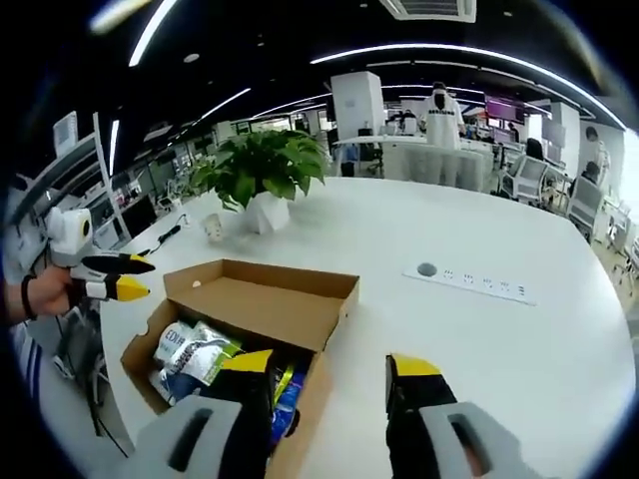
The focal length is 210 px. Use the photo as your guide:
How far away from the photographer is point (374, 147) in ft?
12.85

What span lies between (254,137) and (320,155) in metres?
0.19

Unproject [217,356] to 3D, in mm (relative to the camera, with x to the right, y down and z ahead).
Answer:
(-138, 123, 212)

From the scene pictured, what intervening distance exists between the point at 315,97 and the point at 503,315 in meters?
6.33

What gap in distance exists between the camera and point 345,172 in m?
3.88

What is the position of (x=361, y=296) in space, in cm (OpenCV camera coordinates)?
(5.6, 6.9, 35.4)

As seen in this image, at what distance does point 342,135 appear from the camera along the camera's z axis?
471.7cm

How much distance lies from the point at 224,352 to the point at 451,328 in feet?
1.05

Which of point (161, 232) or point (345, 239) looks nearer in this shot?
point (345, 239)

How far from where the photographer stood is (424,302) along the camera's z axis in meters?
0.32

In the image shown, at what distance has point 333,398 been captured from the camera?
0.22m

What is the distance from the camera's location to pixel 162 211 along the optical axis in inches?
141.72

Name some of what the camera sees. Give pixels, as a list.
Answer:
- white table (519, 339)

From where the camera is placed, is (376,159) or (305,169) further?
(376,159)

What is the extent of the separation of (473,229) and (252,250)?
0.61m

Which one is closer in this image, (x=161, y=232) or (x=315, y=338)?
(x=315, y=338)

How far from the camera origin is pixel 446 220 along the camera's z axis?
53.2 cm

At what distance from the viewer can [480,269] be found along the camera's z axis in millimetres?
352
